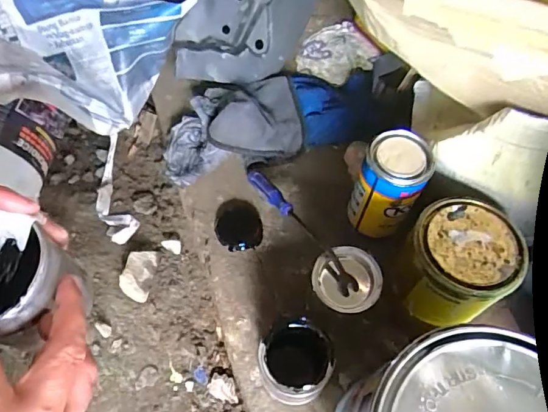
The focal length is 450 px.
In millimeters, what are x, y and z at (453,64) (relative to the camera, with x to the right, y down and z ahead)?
(168, -132, 423)

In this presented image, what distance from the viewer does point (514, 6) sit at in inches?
11.35

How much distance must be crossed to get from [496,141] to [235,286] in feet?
1.06

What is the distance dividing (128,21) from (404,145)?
0.40m

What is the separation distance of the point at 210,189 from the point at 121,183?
0.17m

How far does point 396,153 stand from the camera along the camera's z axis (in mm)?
479

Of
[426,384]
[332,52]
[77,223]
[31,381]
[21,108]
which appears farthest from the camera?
[332,52]

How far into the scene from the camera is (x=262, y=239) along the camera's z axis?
22.55 inches

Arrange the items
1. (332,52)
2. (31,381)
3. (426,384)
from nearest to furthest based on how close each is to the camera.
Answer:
(31,381) → (426,384) → (332,52)

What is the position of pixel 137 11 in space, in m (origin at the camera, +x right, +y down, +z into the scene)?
(-0.184, -0.261, 0.608)

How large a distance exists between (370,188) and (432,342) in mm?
213

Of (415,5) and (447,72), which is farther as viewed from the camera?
(447,72)

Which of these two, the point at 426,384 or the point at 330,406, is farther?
the point at 330,406

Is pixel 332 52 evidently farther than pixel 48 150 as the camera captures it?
Yes

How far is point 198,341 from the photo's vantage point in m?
0.56

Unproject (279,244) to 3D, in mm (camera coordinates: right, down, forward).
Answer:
(6, 48, 564)

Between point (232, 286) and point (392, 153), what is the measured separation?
0.790ft

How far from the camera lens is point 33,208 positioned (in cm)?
29.2

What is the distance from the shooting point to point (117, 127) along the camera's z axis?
662mm

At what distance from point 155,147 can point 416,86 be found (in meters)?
0.39

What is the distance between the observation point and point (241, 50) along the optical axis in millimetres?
662

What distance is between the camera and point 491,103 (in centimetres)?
43.3

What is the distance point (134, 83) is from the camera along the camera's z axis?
26.04 inches
